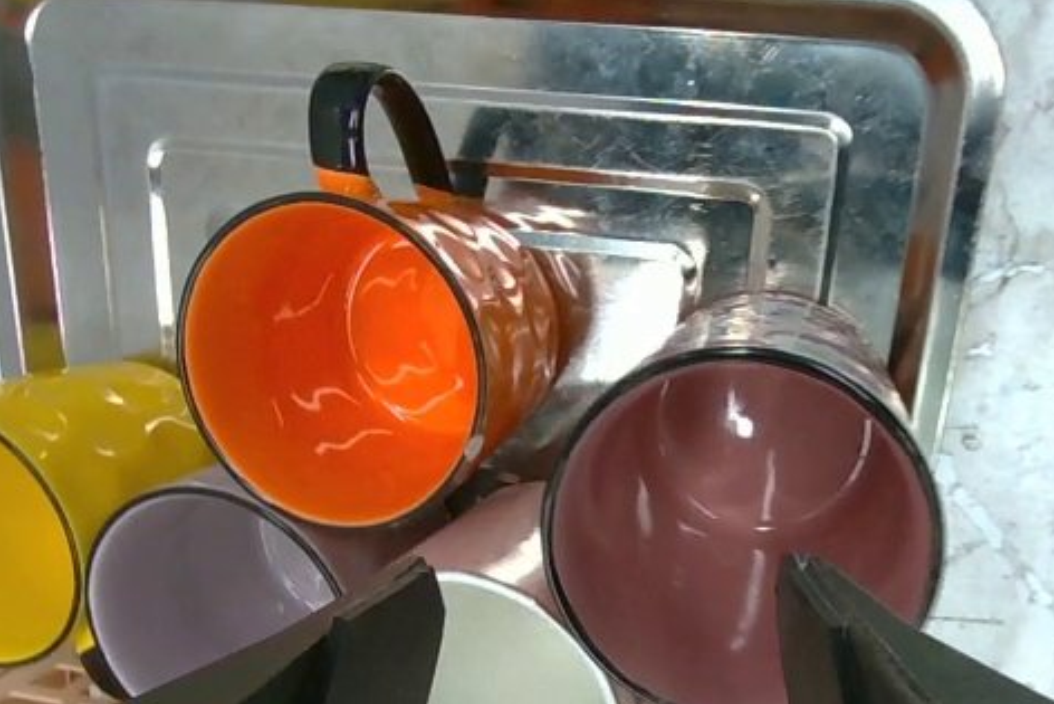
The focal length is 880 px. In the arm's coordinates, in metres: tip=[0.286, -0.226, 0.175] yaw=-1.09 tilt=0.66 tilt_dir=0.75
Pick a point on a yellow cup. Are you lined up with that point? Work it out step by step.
Yellow cup: pixel (39, 457)
Spot straight below the gripper: (714, 415)
Error right in the picture ≈ -0.190 m
Error up in the picture ≈ -0.005 m
Picture right, in the arm's axes = (cos(yaw), sin(yaw)) = (cos(-1.09), sin(-1.09)) = (0.462, -0.887)
Picture up, in the arm's axes = (-sin(yaw), cos(yaw)) = (0.887, 0.462)
Move = error right × picture right + error up × picture up = -0.190 × (0.462, -0.887) + (-0.005) × (0.887, 0.462) = (-0.092, 0.166) m
New position = tip + move = (0.286, -0.226) + (-0.092, 0.166) = (0.194, -0.060) m
Length of the move = √((-0.092)² + 0.166²) = 0.190 m
Lined up (within 0.02 m)? 0.190 ≥ 0.02, so no
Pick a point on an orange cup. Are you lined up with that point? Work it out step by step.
Orange cup: pixel (369, 338)
Spot straight below the gripper: (714, 415)
Error right in the picture ≈ -0.119 m
Error up in the picture ≈ 0.024 m
Picture right, in the arm's axes = (cos(yaw), sin(yaw)) = (cos(-1.09), sin(-1.09)) = (0.462, -0.887)
Picture up, in the arm's axes = (-sin(yaw), cos(yaw)) = (0.887, 0.462)
Move = error right × picture right + error up × picture up = -0.119 × (0.462, -0.887) + 0.024 × (0.887, 0.462) = (-0.034, 0.117) m
New position = tip + move = (0.286, -0.226) + (-0.034, 0.117) = (0.252, -0.109) m
Length of the move = √((-0.034)² + 0.117²) = 0.122 m
Lined up (within 0.02 m)? 0.122 ≥ 0.02, so no
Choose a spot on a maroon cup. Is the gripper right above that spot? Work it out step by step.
Maroon cup: pixel (753, 445)
Spot straight below the gripper: (714, 415)
Error right in the picture ≈ 0.012 m
Error up in the picture ≈ -0.011 m
Picture right, in the arm's axes = (cos(yaw), sin(yaw)) = (cos(-1.09), sin(-1.09)) = (0.462, -0.887)
Picture up, in the arm's axes = (-sin(yaw), cos(yaw)) = (0.887, 0.462)
Move = error right × picture right + error up × picture up = 0.012 × (0.462, -0.887) + (-0.011) × (0.887, 0.462) = (-0.004, -0.016) m
New position = tip + move = (0.286, -0.226) + (-0.004, -0.016) = (0.282, -0.242) m
Length of the move = √((-0.004)² + (-0.016)²) = 0.016 m
Lined up (within 0.02 m)? 0.016 < 0.02, so yes
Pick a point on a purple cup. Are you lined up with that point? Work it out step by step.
Purple cup: pixel (202, 573)
Spot straight below the gripper: (714, 415)
Error right in the picture ≈ -0.172 m
Error up in the picture ≈ -0.053 m
Picture right, in the arm's axes = (cos(yaw), sin(yaw)) = (cos(-1.09), sin(-1.09)) = (0.462, -0.887)
Picture up, in the arm's axes = (-sin(yaw), cos(yaw)) = (0.887, 0.462)
Move = error right × picture right + error up × picture up = -0.172 × (0.462, -0.887) + (-0.053) × (0.887, 0.462) = (-0.126, 0.128) m
New position = tip + move = (0.286, -0.226) + (-0.126, 0.128) = (0.160, -0.098) m
Length of the move = √((-0.126)² + 0.128²) = 0.180 m
Lined up (within 0.02 m)? 0.180 ≥ 0.02, so no
